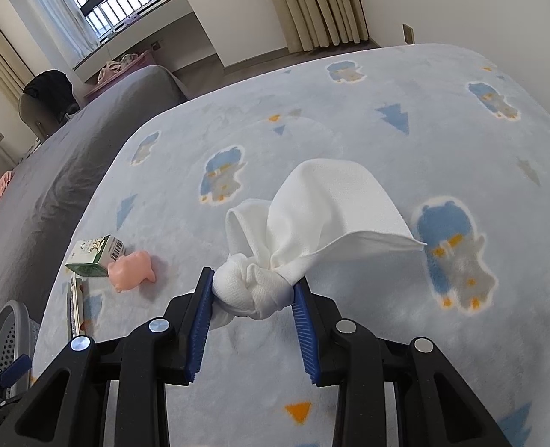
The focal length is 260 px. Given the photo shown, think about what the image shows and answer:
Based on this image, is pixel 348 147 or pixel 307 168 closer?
pixel 307 168

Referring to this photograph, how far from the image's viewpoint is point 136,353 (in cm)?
6.0

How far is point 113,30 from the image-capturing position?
1736 mm

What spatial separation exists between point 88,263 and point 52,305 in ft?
0.427

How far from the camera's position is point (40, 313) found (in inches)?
15.28

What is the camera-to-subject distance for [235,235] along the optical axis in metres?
0.119

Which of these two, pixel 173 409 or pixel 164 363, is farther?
pixel 173 409

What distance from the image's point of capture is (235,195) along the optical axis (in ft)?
0.824

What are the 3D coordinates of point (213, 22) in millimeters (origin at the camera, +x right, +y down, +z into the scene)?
(-392, -1380, 1380)

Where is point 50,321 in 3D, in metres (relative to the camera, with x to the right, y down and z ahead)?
(-0.292, 0.135, 0.235)

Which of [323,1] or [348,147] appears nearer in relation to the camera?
[348,147]

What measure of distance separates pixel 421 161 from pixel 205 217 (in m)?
0.207

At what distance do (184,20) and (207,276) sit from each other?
254.3cm

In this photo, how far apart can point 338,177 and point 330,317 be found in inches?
2.59

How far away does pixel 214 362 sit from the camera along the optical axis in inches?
6.36

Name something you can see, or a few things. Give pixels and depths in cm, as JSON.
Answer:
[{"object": "knotted tissue", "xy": [306, 232], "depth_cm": 10.9}, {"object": "penguin-printed fleece blanket", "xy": [378, 129], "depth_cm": 24.0}]

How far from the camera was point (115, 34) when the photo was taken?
4.982ft

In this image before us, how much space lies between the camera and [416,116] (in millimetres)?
233
